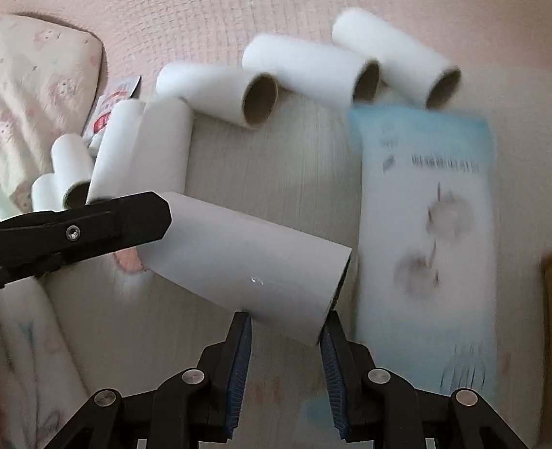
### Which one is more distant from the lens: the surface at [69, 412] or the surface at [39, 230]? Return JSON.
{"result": "surface at [69, 412]"}

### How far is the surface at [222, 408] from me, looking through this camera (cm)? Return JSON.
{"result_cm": 6.6}

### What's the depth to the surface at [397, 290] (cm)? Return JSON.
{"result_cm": 12.3}

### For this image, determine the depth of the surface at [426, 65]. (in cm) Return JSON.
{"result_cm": 16.4}

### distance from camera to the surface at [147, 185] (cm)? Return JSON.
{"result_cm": 19.0}

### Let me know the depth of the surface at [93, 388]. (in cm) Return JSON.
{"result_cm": 17.2}

